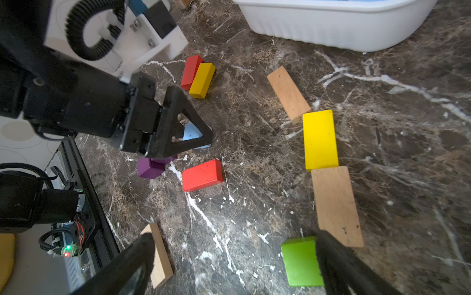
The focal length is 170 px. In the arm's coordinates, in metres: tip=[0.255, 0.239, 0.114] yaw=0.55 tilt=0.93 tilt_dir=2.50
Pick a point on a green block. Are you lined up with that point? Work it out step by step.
Green block: pixel (301, 261)
Spot straight below the gripper: (277, 229)
Gap right in the image: about 0.025 m
Gap up in the image: about -0.020 m
Image right, in the arm's axes = (cos(yaw), sin(yaw)) = (cos(0.55), sin(0.55)) = (0.853, 0.523)
Image up, in the arm's axes = (-sin(yaw), cos(yaw)) = (-0.523, 0.853)
Move = gap right * image right + gap up * image up = 0.025 * (0.853, 0.523) + (-0.020) * (-0.523, 0.853) = (0.032, -0.004) m
New position = tip + move = (0.255, 0.239) + (0.032, -0.004) = (0.287, 0.235) m
Distance to move = sqrt(0.032^2 + (-0.004)^2) = 0.032 m
Lined up (within 0.02 m)? 0.032 >= 0.02, so no
